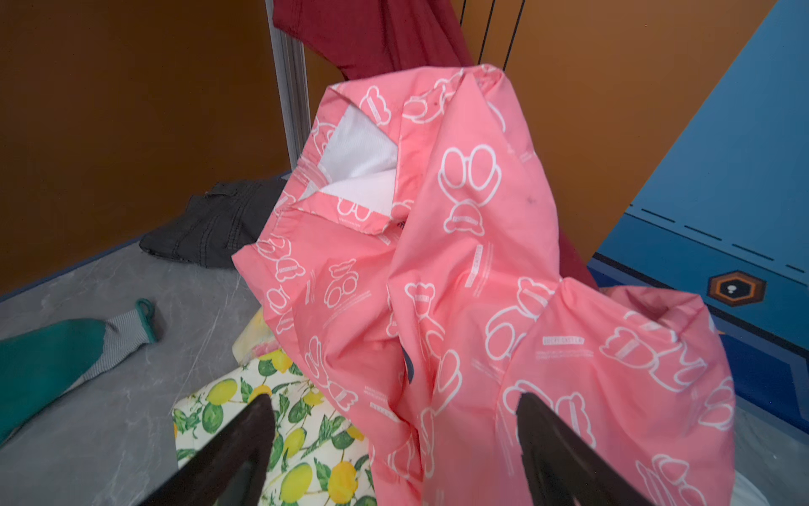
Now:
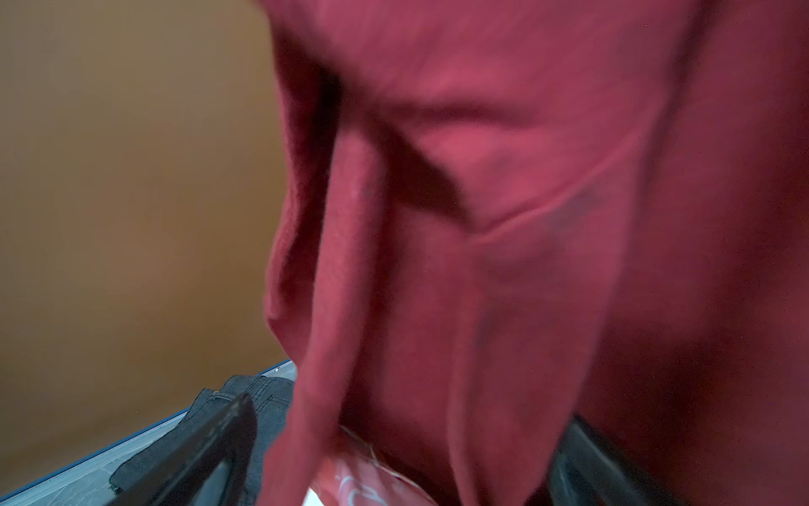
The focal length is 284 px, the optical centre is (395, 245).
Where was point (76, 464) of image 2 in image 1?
[97, 258]
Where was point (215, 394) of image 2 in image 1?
[207, 193]
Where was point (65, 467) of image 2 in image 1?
[89, 260]
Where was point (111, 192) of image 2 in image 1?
out of view
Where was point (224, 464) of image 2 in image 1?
on the gripper
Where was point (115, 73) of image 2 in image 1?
out of view
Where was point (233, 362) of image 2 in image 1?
[213, 178]
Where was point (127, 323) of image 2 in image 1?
[95, 125]
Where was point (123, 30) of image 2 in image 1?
out of view
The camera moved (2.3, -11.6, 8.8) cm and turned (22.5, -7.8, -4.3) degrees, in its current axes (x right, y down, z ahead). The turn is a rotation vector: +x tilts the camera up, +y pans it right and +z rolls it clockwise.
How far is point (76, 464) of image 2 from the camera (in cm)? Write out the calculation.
Match in image 1: (97, 258)
Lens distortion: small, but non-square pixels can throw off triangulation
Depth by eye ~ 39.9 cm
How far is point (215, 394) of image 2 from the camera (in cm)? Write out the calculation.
Match in image 1: (207, 193)
Lens distortion: small, but non-square pixels can throw off triangulation
Depth by eye ~ 42.6 cm
